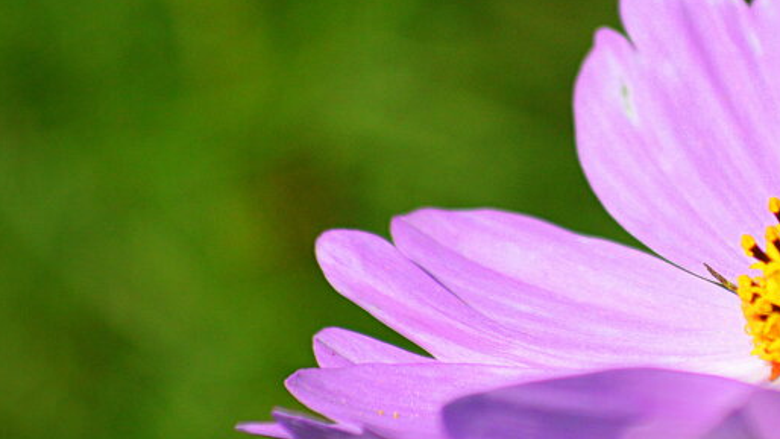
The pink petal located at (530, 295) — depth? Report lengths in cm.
15.1
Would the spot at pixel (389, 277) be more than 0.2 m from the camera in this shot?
no
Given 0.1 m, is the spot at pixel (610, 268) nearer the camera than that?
no
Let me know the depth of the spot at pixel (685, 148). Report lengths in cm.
15.8
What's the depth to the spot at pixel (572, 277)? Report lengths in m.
0.153
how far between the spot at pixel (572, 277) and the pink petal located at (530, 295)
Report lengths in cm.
0.4
